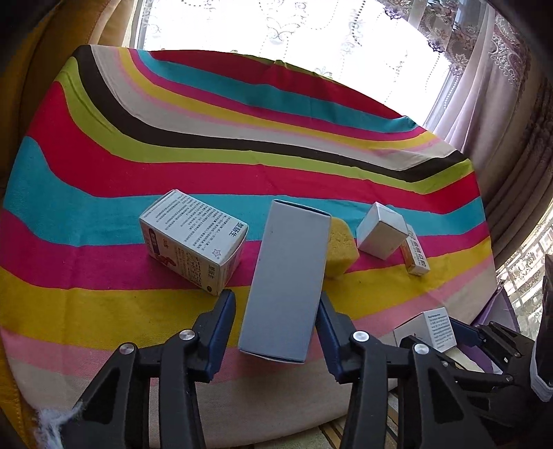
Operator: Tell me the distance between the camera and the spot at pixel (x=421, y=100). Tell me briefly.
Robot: Maybe 0.502m.
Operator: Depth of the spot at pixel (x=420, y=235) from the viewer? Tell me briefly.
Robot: Roughly 0.281m from the viewpoint.
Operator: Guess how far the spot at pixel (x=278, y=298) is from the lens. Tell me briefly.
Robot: Roughly 0.100m.
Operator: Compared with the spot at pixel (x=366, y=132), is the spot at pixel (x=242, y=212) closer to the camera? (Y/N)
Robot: Y.
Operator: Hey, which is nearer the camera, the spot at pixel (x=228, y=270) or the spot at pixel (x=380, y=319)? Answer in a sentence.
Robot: It's the spot at pixel (x=228, y=270).
